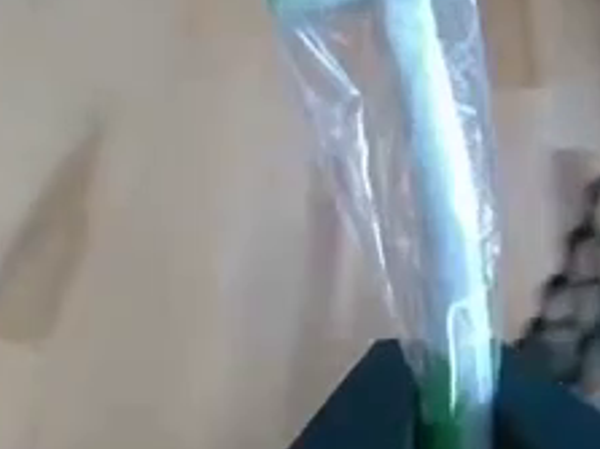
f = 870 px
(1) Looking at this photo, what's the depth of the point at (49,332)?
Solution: I'd estimate 305 mm.
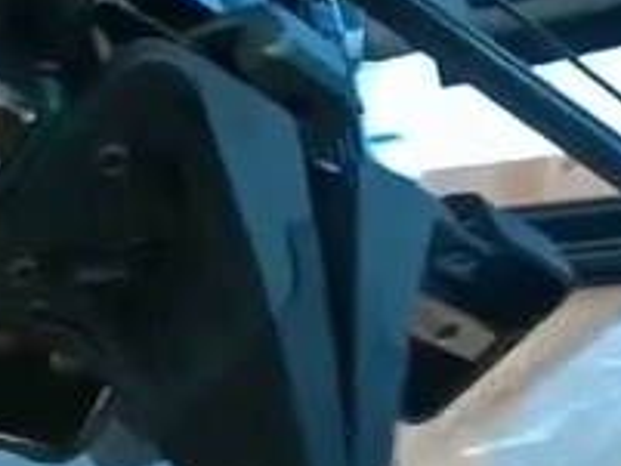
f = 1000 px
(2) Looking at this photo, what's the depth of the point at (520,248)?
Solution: I'd estimate 218 mm.
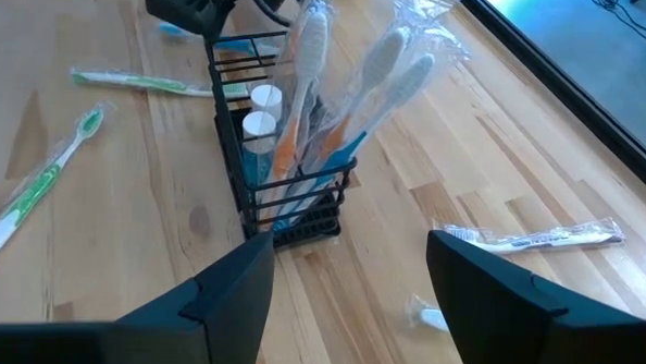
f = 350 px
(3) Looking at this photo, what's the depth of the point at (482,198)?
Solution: I'd estimate 355 mm.
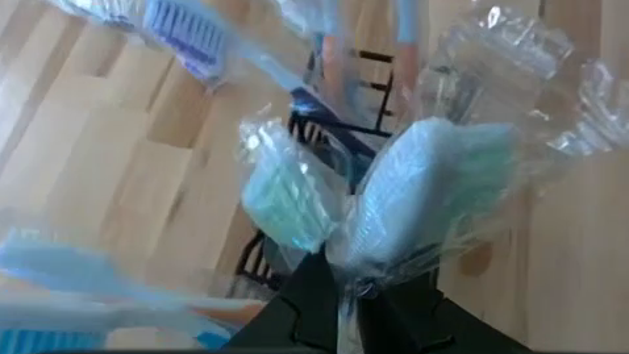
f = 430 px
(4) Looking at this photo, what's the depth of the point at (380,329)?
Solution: I'd estimate 73 mm.
